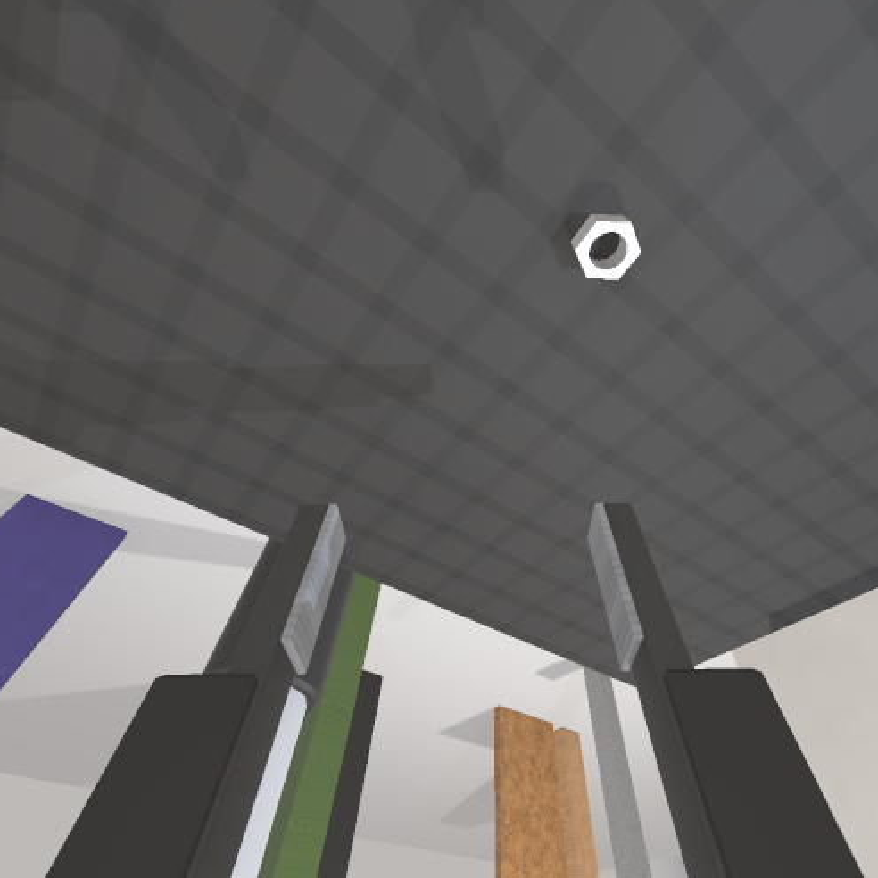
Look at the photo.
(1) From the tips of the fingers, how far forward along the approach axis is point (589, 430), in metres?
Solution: approx. 0.077 metres
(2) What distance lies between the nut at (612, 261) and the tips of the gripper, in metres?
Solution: approx. 0.101 metres
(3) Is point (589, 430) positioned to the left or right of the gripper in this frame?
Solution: right
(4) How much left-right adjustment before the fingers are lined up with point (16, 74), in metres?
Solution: 0.133 metres to the left
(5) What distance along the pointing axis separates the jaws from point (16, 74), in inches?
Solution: approx. 3.2 inches
